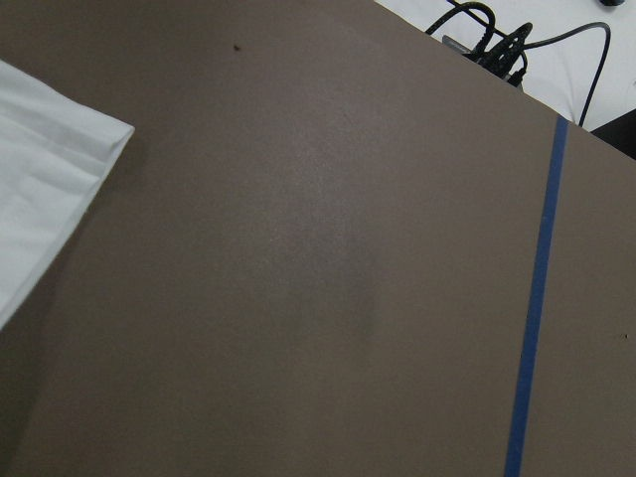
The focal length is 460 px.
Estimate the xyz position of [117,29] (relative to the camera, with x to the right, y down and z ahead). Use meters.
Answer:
(-0.097, -0.100, 0.222)

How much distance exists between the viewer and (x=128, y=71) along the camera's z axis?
219 millimetres

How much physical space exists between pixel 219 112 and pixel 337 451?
17.2cm

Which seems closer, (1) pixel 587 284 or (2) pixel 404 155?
(2) pixel 404 155

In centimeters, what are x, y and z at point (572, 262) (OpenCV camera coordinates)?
(16.3, 1.7, 29.4)

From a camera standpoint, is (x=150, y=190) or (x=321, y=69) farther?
(x=321, y=69)

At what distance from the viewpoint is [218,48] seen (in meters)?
0.24

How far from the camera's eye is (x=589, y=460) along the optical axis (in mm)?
261

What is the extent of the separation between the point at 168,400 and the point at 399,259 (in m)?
0.13

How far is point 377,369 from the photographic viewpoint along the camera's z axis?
22.8cm

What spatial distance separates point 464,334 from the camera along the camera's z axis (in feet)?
0.82

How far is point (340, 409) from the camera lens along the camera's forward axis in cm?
21.6

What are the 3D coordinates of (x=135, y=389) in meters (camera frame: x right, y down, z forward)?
(-0.075, 0.062, 0.187)

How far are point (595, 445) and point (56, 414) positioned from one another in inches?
11.06

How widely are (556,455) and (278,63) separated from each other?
0.27 metres

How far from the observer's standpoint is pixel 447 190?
272 millimetres

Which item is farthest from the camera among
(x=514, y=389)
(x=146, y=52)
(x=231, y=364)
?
(x=514, y=389)

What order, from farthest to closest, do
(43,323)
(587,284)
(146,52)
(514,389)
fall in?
(587,284)
(514,389)
(146,52)
(43,323)

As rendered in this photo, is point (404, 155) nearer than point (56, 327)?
No

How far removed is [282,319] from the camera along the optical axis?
21.7 centimetres

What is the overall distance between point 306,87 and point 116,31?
98 millimetres

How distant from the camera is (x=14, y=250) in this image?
18.3 centimetres

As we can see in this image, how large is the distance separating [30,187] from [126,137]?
1.78 inches
